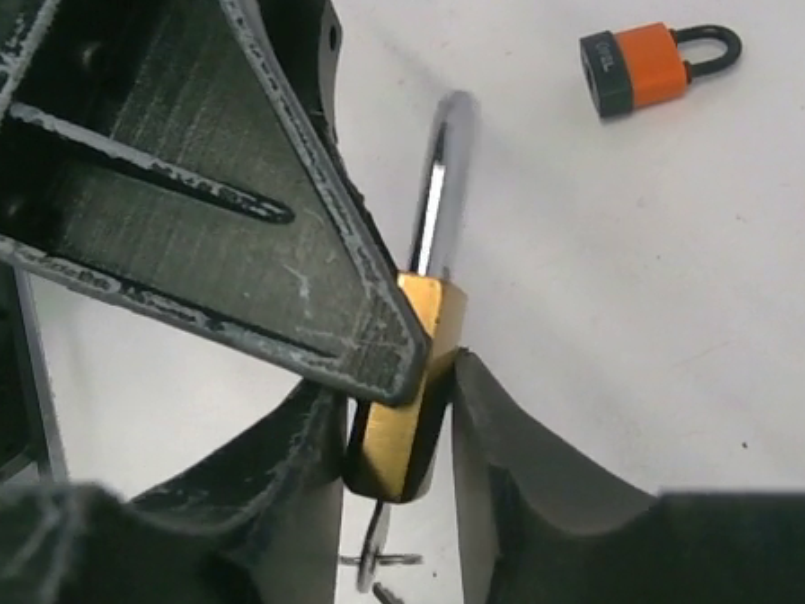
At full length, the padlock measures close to 0.08m.
